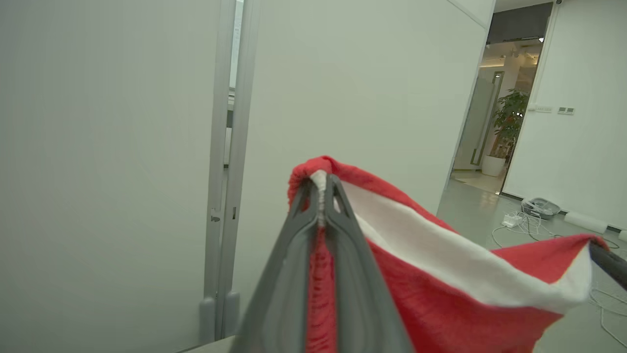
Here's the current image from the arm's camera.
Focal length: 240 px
the point at (195, 290) observed depth: 63.3 centimetres
estimated depth of the point at (305, 120): 67.7 centimetres
measured distance the point at (104, 212) to the point at (66, 260): 12.4 centimetres
real distance the point at (67, 56) to the point at (305, 120): 50.2 centimetres
